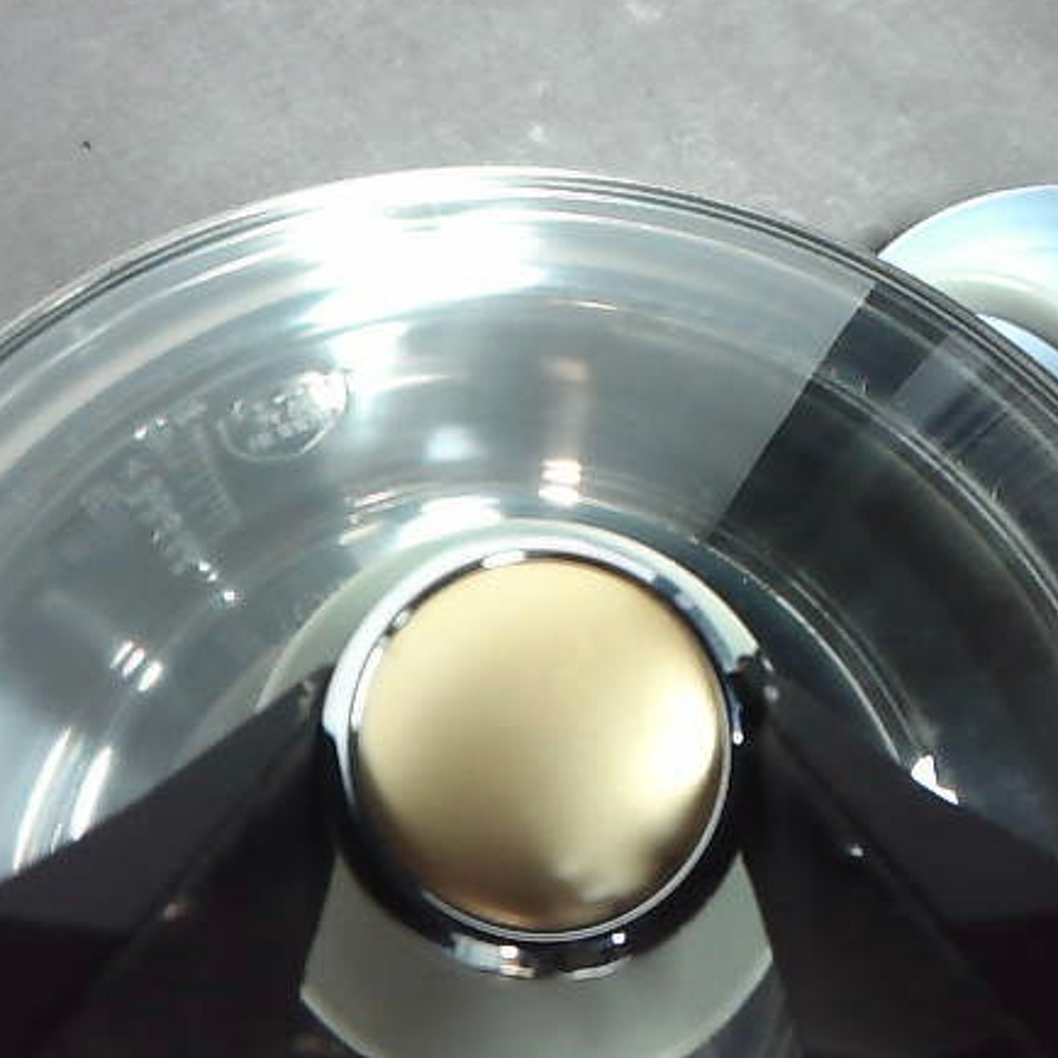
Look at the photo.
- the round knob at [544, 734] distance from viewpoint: 11.4 cm.
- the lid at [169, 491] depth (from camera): 21.1 cm.
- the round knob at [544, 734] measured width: 3.8 cm.
